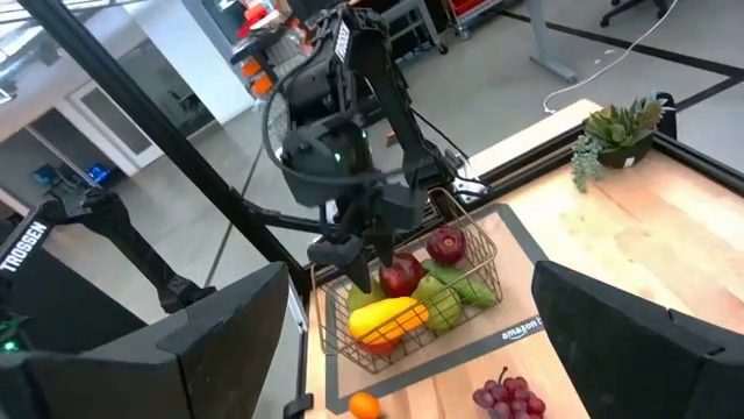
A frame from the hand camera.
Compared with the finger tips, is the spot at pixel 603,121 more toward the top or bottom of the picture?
Top.

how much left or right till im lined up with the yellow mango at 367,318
19 mm left.

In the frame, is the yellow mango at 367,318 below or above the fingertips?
Below.

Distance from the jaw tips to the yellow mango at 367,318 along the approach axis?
348 mm.

